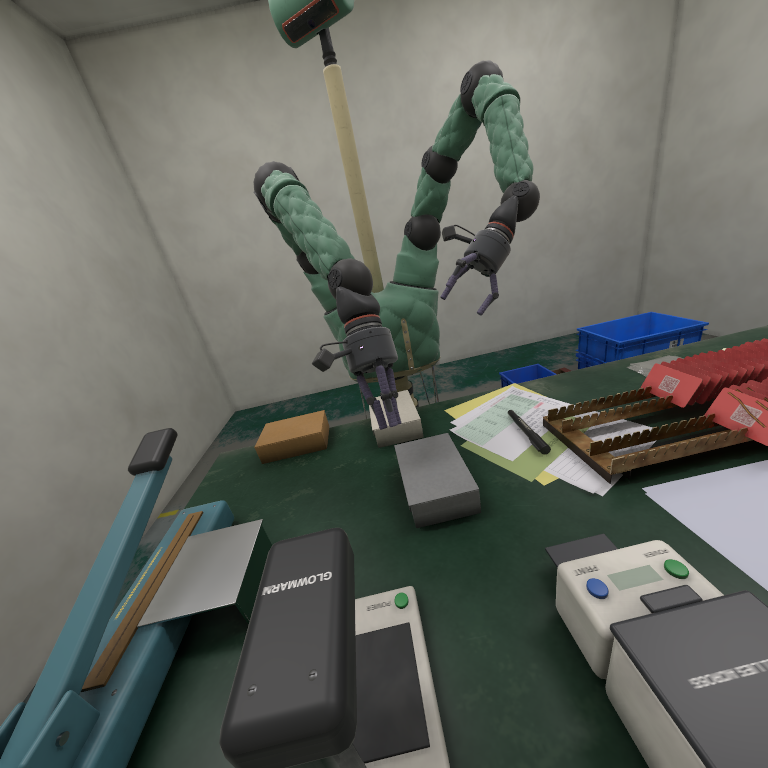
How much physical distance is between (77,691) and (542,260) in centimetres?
329.5

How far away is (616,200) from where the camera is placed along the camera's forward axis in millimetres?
2605

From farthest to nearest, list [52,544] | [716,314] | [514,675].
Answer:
1. [716,314]
2. [52,544]
3. [514,675]

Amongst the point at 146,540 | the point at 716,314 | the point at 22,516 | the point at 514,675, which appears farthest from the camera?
the point at 716,314

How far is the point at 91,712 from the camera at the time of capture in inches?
10.63

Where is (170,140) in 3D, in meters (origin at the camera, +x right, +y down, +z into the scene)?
(-1.502, -1.714, 2.141)

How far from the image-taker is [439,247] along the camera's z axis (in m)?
2.600

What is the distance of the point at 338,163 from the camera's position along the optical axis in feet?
7.532

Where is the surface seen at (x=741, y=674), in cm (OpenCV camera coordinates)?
(22.4, 18.2, 19.1)

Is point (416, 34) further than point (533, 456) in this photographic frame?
Yes

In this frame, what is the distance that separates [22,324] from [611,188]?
394.3 cm

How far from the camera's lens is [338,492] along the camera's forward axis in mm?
552

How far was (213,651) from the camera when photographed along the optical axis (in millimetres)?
354

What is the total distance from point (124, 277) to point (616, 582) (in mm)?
2650

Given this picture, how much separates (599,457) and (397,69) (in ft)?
9.343

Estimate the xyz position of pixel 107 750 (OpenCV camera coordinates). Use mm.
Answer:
(-238, 315, 262)

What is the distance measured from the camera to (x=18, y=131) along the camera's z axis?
148.0cm

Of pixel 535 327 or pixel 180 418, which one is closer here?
pixel 180 418

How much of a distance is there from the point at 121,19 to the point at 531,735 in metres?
3.424

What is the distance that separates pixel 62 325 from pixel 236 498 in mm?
1627

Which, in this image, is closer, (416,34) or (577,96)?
(416,34)

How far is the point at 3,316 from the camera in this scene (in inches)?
48.87

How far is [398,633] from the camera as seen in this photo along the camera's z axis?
12.47 inches
